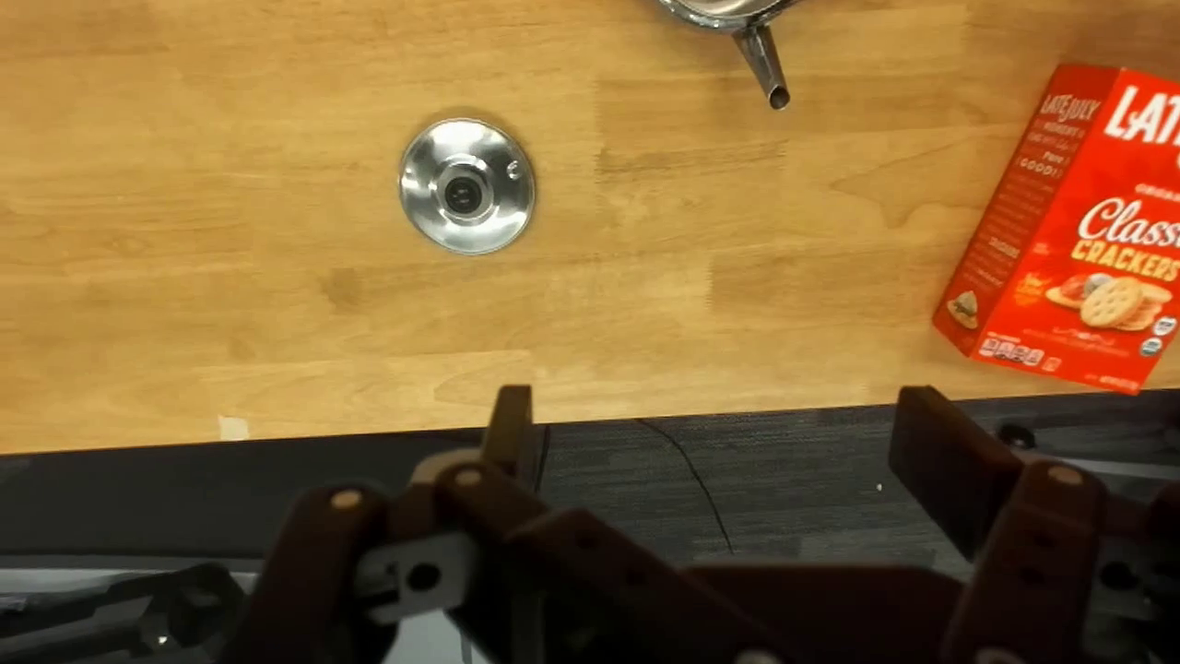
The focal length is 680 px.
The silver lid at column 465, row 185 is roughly 9 cm across.
